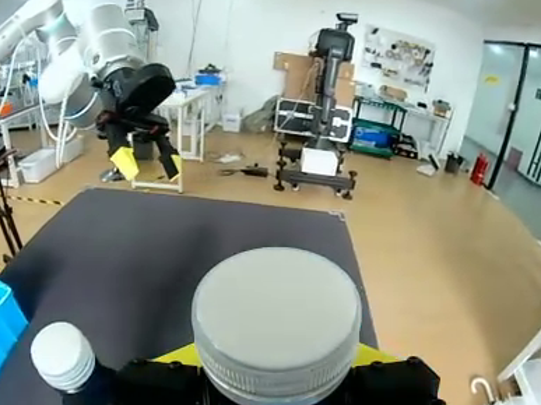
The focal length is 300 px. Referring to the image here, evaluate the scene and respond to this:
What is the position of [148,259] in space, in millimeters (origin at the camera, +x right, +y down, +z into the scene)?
(-218, 96, 490)

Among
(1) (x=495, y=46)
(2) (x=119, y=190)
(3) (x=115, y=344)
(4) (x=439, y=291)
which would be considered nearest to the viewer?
(3) (x=115, y=344)

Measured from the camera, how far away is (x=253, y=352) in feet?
0.215

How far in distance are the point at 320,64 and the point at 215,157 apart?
1434 millimetres

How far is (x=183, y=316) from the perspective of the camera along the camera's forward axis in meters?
0.394

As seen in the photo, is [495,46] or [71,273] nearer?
[71,273]

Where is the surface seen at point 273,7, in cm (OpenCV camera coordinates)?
(-0.9, -272.1, 345.9)

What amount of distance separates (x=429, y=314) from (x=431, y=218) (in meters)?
1.229

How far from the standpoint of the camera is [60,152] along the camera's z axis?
431 mm

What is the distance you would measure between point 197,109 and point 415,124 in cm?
319.8

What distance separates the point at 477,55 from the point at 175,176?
16.596 ft

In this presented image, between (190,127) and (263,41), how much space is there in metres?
1.759

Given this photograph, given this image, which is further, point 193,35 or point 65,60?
point 193,35

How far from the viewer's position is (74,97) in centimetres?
43.2

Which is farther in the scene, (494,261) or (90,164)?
(90,164)

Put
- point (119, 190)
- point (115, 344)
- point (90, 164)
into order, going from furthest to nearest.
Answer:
point (90, 164) → point (119, 190) → point (115, 344)

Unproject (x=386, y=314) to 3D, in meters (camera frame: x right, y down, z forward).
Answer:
(0.611, 0.588, 1.397)

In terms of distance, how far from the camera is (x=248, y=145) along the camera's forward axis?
3.489 m

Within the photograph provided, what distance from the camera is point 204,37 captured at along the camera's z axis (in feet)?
12.060

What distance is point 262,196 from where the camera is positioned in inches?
94.65

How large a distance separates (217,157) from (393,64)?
9.383ft

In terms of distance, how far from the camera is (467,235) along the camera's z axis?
7.224 ft

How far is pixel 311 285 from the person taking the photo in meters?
0.081
